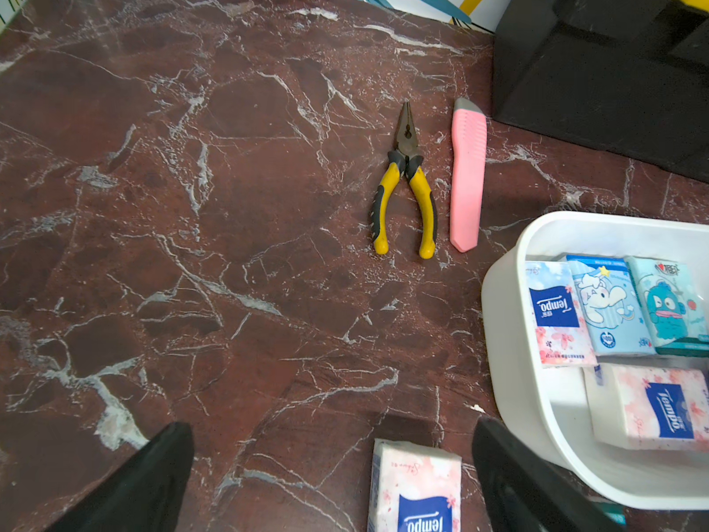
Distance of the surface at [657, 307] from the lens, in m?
0.252 m
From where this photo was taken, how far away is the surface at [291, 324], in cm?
22.4 cm
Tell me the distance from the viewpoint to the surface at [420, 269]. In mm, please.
260 mm
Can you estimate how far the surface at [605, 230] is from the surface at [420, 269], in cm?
13.5 cm
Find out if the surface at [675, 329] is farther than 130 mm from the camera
Yes
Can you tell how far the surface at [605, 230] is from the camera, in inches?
9.3 in
